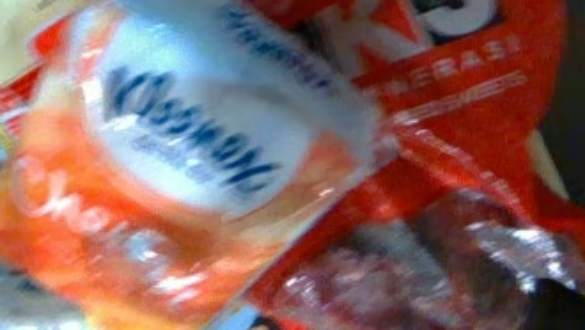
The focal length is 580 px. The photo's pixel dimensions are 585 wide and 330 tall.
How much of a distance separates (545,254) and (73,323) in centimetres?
12.8

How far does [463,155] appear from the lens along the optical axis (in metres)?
0.118

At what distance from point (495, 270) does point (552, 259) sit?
1.2 cm

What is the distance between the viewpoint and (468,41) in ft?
0.371

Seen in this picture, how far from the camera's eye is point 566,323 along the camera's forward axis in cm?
8.8

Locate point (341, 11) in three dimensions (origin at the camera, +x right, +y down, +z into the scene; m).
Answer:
(0.010, -0.030, 0.113)

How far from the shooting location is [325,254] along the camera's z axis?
0.135m

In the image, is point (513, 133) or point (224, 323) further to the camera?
point (224, 323)

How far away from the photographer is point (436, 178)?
122 mm

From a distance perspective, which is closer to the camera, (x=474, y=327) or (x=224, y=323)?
(x=474, y=327)

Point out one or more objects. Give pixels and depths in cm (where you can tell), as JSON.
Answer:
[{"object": "tissue pack", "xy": [199, 171]}, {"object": "red bag", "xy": [463, 23], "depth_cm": 11.2}]

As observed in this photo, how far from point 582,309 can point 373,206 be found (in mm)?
48

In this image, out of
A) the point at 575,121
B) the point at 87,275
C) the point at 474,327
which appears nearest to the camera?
the point at 87,275

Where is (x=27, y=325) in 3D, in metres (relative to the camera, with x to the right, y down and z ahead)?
(-0.080, 0.048, 0.172)

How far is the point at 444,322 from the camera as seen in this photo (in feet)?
0.453

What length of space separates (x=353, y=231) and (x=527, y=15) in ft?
0.188

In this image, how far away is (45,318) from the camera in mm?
170

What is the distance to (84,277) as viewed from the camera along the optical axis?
0.376 ft
